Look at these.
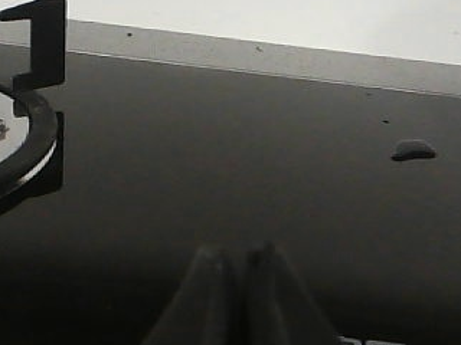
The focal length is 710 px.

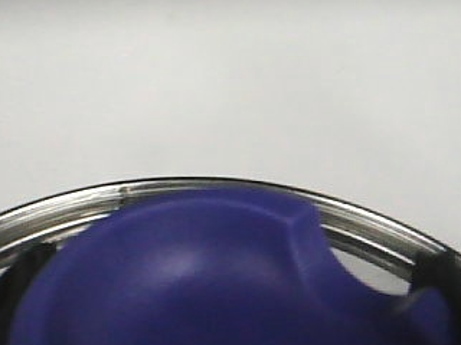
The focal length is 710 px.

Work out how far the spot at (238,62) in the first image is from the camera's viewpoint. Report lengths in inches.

20.3 inches

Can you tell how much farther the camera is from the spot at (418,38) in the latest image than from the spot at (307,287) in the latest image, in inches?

12.3 inches

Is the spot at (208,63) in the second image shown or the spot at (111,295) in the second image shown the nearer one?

The spot at (111,295) in the second image shown

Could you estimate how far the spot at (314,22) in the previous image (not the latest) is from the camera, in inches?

22.0 inches

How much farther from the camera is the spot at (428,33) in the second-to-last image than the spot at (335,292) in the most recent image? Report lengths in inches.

17.6 inches

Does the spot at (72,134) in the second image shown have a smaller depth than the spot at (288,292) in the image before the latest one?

Nope

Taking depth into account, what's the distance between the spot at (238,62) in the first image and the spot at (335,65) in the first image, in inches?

3.0 inches

